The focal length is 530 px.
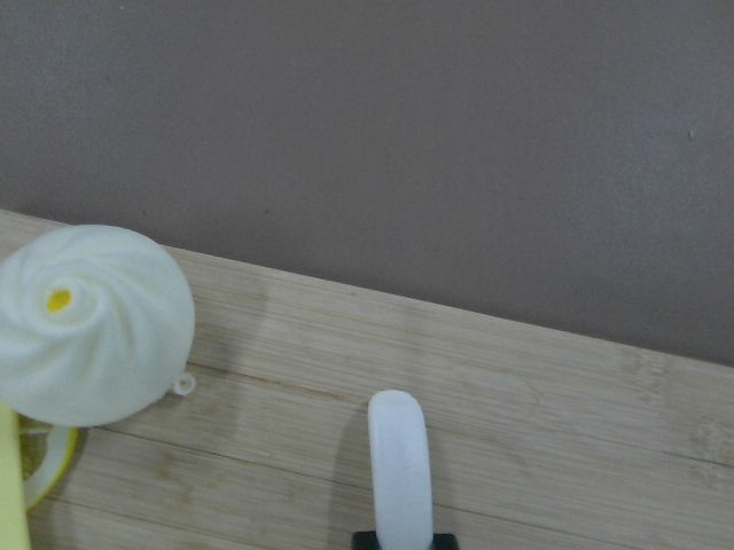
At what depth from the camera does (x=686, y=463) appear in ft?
0.571

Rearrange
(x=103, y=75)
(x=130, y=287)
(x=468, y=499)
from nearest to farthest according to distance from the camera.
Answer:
(x=130, y=287) → (x=468, y=499) → (x=103, y=75)

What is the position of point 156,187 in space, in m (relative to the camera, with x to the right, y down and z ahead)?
(-0.082, -0.036, 0.209)

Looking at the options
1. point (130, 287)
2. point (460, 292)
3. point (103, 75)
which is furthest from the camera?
point (103, 75)

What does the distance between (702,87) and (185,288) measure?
23.7cm

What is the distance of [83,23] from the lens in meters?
0.230

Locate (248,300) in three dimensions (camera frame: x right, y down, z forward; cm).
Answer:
(-4.0, 0.8, 18.1)

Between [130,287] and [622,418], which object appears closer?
[130,287]

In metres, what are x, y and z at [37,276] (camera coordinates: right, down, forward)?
(-0.087, 0.000, 0.140)

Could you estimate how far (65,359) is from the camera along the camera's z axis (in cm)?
13.6

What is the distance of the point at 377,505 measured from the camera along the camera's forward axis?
5.56 inches

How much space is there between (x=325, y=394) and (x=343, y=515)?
0.120 ft

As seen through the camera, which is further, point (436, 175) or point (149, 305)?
point (436, 175)

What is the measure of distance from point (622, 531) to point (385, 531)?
0.265 ft

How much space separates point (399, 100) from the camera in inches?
8.95

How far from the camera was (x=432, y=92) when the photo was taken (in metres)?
0.230

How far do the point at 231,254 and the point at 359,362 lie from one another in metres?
0.066

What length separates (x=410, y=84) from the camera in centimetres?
23.0

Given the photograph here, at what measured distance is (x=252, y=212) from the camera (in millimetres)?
208

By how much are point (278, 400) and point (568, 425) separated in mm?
95

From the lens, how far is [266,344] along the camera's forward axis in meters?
0.177

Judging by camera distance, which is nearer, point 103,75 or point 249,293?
point 249,293

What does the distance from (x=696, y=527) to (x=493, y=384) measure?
77mm
